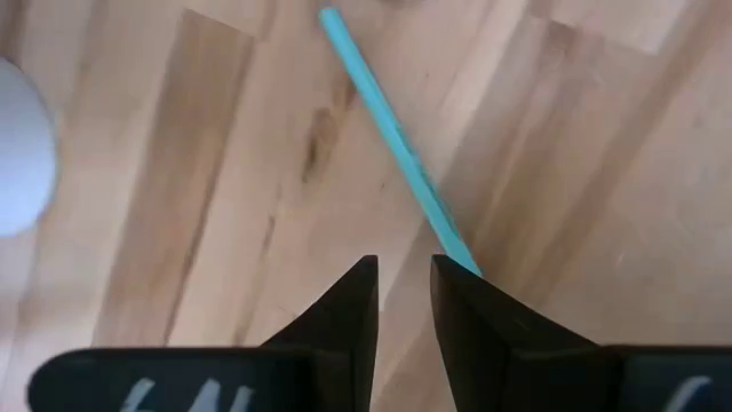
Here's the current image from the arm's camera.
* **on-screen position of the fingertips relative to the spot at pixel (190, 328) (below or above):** above
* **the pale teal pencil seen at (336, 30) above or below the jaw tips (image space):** above
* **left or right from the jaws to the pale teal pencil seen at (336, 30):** left
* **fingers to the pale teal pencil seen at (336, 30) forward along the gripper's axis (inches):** 2.2
